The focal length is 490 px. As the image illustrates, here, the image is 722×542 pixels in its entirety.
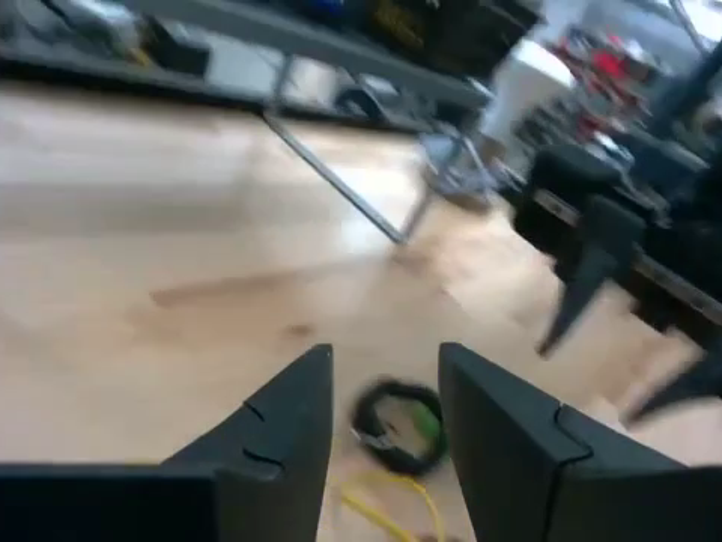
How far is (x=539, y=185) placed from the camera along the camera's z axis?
26.8 centimetres

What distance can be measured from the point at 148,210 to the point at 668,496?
0.30m

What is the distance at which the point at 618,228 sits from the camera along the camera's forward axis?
0.23 m

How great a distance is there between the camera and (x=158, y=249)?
0.27 metres

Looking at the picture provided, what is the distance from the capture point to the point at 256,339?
24.5 centimetres

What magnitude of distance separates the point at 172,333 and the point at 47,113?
0.692 feet

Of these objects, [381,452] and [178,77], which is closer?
[381,452]

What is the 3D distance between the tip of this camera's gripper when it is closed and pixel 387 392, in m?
0.14

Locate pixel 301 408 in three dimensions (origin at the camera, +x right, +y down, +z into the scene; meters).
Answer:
(-0.009, 0.021, 0.073)

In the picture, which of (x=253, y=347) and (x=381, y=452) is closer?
(x=381, y=452)

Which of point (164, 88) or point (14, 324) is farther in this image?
point (164, 88)

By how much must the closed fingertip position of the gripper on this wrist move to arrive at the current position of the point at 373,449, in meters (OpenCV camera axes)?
(-0.001, 0.060, 0.109)

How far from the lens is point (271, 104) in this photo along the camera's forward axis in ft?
1.62

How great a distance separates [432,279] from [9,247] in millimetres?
278

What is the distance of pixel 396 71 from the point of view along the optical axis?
27.2cm

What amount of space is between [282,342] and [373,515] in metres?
0.10

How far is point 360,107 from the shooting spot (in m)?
0.65

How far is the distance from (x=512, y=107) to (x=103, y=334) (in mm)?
478

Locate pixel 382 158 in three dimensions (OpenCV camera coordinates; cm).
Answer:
(2.5, -13.2, 57.7)

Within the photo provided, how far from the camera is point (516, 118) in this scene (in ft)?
1.79

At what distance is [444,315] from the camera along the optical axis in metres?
0.35

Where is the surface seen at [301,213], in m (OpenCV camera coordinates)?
(-0.046, -0.045, 0.376)

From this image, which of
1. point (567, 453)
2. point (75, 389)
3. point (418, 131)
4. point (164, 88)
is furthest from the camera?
point (418, 131)

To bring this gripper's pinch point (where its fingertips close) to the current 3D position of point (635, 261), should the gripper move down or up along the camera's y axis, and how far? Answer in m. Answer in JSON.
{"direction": "up", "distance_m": 0.025}

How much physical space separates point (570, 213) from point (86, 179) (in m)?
0.28

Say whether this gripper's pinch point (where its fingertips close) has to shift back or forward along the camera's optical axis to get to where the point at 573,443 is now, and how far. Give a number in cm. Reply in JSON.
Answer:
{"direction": "back", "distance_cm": 4.6}

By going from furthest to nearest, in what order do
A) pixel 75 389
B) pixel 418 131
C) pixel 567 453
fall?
pixel 418 131 > pixel 75 389 > pixel 567 453
